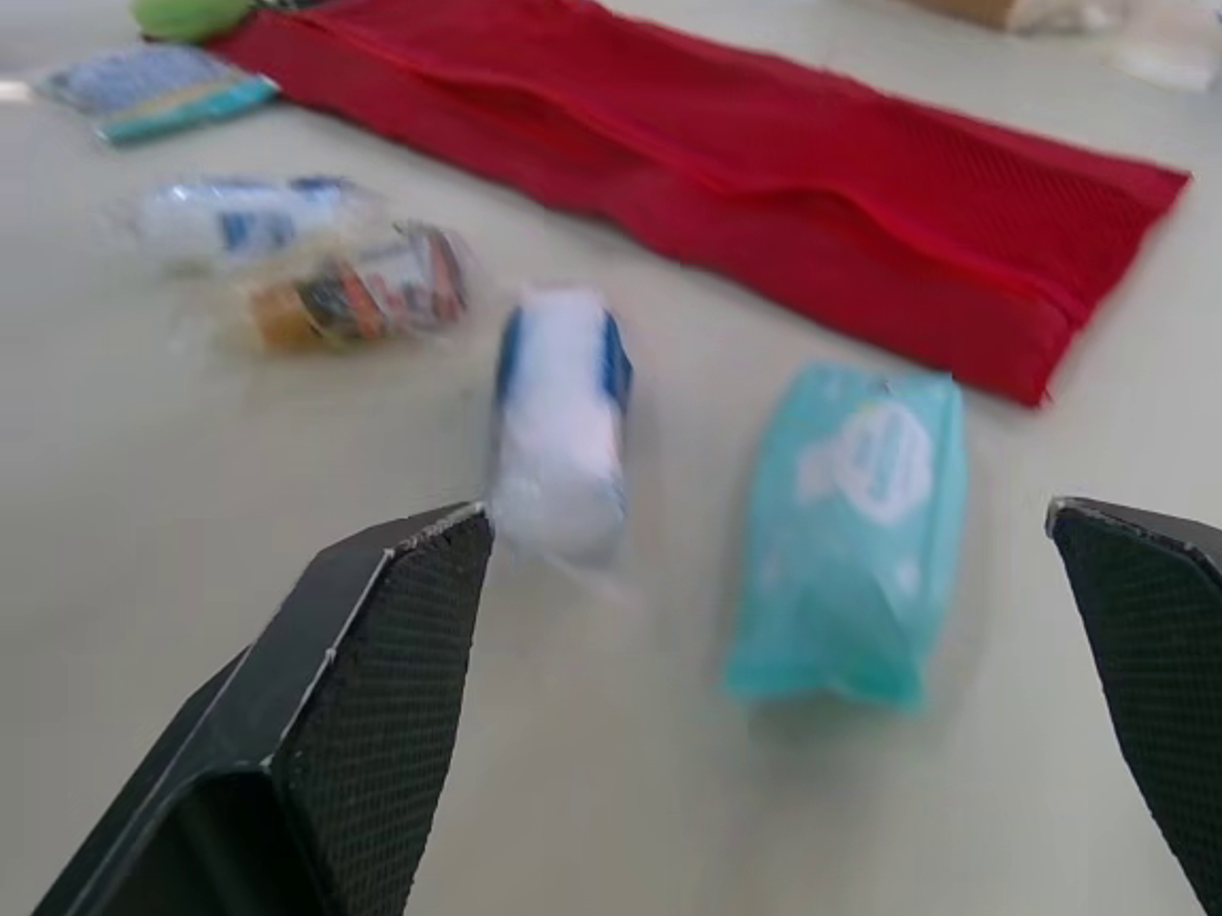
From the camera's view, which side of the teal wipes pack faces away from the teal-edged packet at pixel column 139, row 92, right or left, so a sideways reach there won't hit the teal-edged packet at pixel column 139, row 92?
Right
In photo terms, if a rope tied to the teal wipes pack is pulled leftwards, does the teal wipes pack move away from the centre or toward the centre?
Toward the centre
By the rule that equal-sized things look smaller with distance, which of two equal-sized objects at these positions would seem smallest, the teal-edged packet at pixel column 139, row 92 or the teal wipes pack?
The teal-edged packet
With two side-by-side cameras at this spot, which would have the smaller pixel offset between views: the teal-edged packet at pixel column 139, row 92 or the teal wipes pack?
The teal-edged packet
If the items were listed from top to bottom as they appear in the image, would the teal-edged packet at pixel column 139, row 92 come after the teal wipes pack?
No
